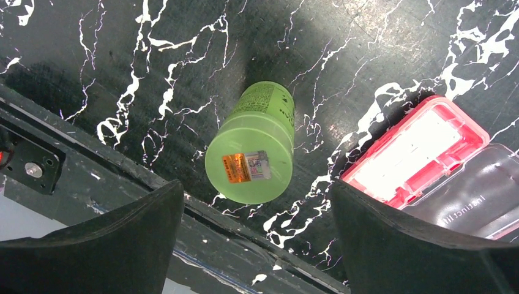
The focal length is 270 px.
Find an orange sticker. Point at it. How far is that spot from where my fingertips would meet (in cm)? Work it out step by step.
Where the fingertips would meet: at (256, 183), depth ≈ 14.9 cm
Orange sticker: at (235, 162), depth ≈ 14.6 cm
Ahead = object depth - fingertip depth = 14.6 - 14.9 = -0.3 cm
Right of the fingertips ≈ -1.2 cm
Down from the fingertips ≈ -1.2 cm
Distance = sqrt(ahead^2 + right^2 + down^2) = sqrt((-0.3)^2 + (-1.2)^2 + (-1.2)^2) = 1.7 cm
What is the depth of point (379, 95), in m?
0.22
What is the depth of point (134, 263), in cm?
9.0
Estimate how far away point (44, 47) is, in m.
0.24
